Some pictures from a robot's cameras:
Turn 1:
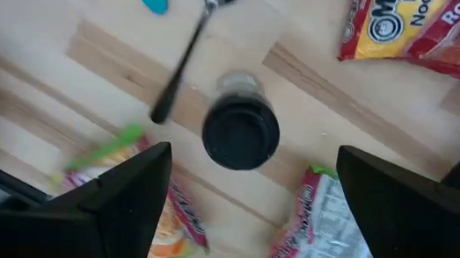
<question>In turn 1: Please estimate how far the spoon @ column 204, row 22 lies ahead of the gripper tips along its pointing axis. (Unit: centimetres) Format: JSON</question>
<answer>{"estimate_cm": 16.0}</answer>
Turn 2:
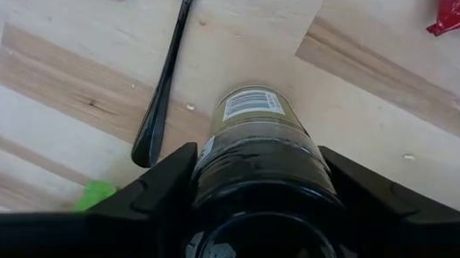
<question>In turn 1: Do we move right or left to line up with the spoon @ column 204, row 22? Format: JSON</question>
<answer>{"estimate": "left"}</answer>
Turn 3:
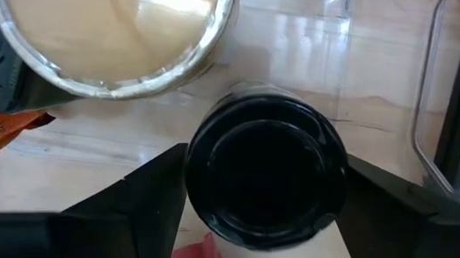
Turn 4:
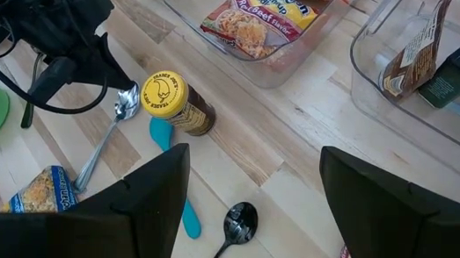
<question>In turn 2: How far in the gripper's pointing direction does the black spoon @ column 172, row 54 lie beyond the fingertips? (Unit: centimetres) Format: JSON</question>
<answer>{"estimate_cm": 6.0}</answer>
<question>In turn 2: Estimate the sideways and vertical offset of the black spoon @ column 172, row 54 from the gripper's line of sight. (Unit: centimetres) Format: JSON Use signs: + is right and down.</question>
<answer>{"right_cm": -4.2, "down_cm": -2.9}</answer>
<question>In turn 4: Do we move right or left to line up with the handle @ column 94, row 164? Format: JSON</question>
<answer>{"estimate": "left"}</answer>
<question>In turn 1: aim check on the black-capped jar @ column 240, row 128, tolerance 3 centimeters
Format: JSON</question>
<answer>{"estimate": true}</answer>
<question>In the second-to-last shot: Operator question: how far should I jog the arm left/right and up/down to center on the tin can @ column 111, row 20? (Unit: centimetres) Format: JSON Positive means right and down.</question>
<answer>{"right_cm": -3.8, "down_cm": -5.2}</answer>
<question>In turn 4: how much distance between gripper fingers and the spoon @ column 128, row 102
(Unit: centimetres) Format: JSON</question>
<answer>{"estimate_cm": 34.8}</answer>
